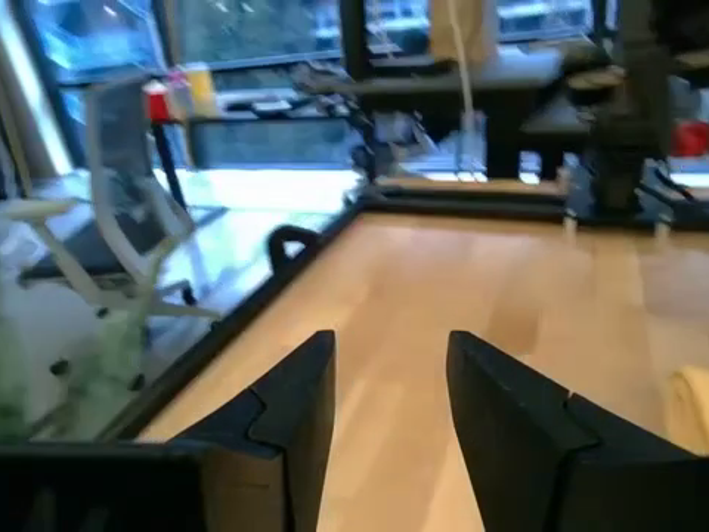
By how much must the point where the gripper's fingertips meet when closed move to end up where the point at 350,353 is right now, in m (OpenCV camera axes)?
(-0.012, 0.064, 0.348)

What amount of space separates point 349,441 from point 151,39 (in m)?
4.32

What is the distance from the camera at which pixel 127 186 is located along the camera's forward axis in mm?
1677

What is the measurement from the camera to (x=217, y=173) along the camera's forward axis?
3.93 meters

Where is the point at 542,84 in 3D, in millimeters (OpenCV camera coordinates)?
(376, -361, 962)

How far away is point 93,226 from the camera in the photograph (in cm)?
162.3

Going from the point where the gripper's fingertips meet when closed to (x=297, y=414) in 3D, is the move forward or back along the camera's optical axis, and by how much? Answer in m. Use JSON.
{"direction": "back", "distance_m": 0.040}

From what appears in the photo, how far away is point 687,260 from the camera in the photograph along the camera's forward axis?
550 millimetres

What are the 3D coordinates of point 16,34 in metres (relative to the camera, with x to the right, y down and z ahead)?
(-2.686, -1.839, 3.720)

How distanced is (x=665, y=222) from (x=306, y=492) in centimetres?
66.9

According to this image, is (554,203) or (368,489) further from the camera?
(554,203)

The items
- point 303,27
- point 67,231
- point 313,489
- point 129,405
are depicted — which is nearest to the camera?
point 313,489

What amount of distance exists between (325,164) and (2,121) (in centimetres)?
255.8

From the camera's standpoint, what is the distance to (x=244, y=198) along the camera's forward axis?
11.192 feet

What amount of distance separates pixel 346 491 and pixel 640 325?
32.0cm

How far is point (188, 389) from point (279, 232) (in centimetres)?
28.9

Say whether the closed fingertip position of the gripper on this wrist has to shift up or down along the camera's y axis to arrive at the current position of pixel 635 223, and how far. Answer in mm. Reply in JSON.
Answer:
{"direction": "up", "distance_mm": 75}

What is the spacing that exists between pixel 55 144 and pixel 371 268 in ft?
14.80

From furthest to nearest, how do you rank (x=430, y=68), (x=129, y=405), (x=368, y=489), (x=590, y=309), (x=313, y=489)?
1. (x=430, y=68)
2. (x=590, y=309)
3. (x=129, y=405)
4. (x=368, y=489)
5. (x=313, y=489)

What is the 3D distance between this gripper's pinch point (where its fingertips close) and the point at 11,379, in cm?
18.6

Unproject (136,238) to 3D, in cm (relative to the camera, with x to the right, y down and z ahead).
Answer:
(-76.9, -9.6, 166.5)

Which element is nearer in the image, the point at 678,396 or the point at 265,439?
the point at 265,439

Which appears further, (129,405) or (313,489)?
(129,405)

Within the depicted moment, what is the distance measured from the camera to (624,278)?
0.53 metres

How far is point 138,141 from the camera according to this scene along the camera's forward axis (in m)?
1.76

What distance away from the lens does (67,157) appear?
166.81 inches

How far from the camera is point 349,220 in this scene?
29.36 inches
